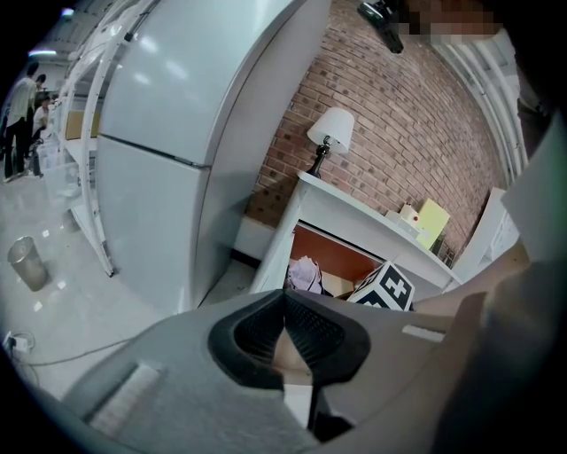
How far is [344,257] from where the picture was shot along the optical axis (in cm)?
34.6

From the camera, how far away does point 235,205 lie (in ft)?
1.792

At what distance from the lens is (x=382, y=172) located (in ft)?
2.297

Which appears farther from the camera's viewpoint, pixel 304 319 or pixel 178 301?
pixel 178 301

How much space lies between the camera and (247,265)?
3.157 feet

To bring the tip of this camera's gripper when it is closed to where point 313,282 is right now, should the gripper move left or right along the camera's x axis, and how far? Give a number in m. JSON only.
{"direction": "right", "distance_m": 0.051}

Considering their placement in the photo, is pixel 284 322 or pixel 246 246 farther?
pixel 246 246

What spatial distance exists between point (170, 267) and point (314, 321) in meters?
0.418

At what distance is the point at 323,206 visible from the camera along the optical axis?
0.264 m

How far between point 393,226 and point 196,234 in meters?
0.433

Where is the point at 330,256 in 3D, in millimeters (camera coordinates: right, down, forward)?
(128, 84, 356)

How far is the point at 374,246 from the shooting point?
0.975ft

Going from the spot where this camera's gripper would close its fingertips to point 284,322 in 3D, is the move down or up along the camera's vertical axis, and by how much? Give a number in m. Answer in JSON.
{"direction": "down", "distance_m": 0.029}

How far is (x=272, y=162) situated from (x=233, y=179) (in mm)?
420

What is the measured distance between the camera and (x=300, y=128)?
2.135ft

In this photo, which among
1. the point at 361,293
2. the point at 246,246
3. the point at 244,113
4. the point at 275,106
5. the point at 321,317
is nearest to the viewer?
the point at 321,317

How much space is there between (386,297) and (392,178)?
0.919m

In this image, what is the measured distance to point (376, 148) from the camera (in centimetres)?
65.0

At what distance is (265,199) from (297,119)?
516 millimetres

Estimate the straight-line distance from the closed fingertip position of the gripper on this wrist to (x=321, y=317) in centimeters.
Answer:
4.4

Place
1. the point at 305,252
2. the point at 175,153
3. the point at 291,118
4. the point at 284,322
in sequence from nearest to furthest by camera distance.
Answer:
the point at 284,322, the point at 175,153, the point at 305,252, the point at 291,118

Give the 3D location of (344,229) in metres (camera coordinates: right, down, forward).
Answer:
(0.134, 0.006, 0.284)

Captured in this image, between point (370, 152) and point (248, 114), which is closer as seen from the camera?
point (248, 114)

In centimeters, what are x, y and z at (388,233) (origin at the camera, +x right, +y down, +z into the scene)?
(24.9, 1.7, 27.2)

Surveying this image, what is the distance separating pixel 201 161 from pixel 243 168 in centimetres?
26.0

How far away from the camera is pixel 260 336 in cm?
7.6

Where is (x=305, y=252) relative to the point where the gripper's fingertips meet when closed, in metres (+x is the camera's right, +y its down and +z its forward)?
(0.050, 0.018, 0.253)
